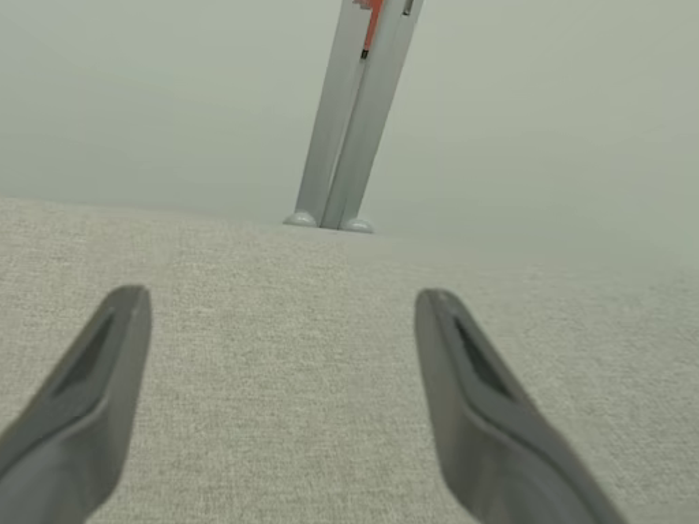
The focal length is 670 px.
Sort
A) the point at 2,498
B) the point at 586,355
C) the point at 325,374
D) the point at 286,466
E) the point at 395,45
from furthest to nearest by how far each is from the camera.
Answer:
the point at 395,45 → the point at 586,355 → the point at 325,374 → the point at 286,466 → the point at 2,498

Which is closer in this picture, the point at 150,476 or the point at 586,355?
the point at 150,476

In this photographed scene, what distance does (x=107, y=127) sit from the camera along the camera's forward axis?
64.9 cm

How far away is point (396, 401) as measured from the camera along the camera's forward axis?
0.937 feet

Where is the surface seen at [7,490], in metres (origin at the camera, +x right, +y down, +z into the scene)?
(-0.036, 0.024, 0.065)

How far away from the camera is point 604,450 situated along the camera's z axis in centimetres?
29.4

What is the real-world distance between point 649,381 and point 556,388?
6.0cm

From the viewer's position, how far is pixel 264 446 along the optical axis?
243 millimetres

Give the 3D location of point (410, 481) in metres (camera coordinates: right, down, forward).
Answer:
(0.022, 0.081, 0.249)

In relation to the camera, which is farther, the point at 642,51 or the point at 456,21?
the point at 642,51

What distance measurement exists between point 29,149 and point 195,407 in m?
0.499

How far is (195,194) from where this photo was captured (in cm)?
70.8

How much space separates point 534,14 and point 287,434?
1.922ft

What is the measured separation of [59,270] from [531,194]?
0.617m

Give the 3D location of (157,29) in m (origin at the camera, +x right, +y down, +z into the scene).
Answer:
(-0.180, -0.220, 0.616)

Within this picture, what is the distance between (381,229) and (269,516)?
589mm

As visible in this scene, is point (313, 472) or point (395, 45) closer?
point (313, 472)

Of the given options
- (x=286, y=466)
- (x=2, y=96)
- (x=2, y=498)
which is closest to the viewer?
(x=2, y=498)

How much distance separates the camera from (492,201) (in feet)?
2.640

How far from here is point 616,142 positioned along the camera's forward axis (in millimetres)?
803

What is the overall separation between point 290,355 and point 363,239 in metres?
0.154

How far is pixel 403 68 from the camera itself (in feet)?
2.287

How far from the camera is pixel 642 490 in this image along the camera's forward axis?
0.913 feet
